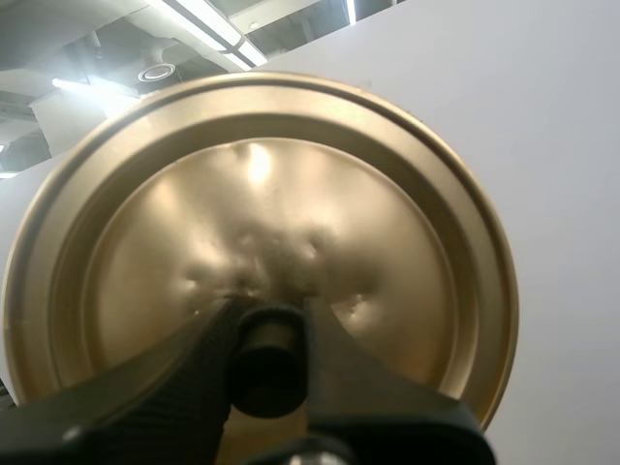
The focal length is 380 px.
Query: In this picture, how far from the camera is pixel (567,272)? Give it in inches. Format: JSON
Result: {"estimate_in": 12.1}
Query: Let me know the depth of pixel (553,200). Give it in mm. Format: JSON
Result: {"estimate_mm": 306}
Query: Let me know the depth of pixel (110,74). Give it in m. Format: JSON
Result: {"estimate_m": 0.238}
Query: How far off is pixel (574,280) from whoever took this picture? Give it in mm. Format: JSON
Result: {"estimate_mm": 307}
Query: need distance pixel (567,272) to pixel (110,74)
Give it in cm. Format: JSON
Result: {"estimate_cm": 37.1}
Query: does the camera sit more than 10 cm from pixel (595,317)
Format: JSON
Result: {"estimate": true}
